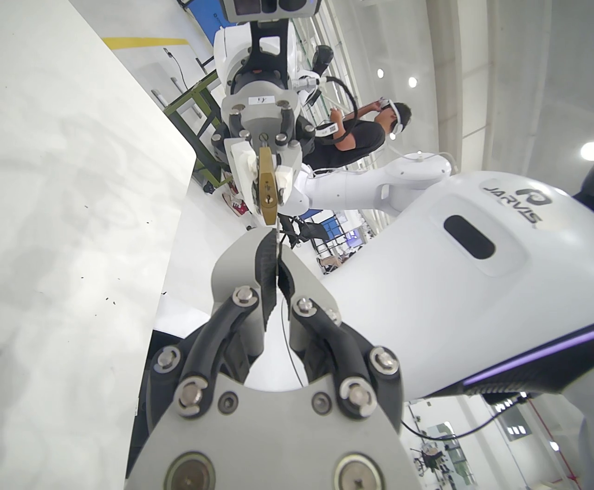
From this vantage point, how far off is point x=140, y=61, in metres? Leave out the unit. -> 1.876
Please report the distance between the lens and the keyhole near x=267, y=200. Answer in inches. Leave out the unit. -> 5.8
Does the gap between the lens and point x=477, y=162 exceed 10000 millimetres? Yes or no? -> no
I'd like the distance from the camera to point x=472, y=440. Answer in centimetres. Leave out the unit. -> 330.7
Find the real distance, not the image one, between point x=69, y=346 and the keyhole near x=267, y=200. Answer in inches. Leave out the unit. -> 9.4
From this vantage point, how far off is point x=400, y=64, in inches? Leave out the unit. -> 161.2
